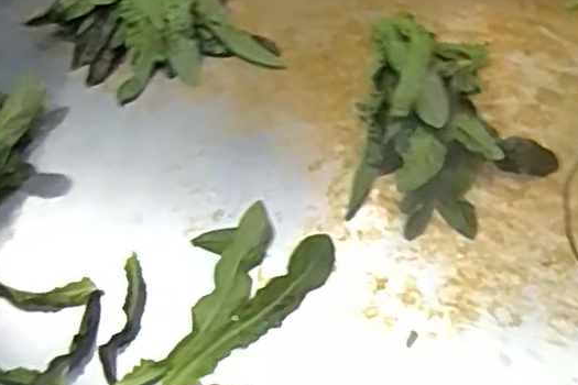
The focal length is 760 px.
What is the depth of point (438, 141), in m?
0.630
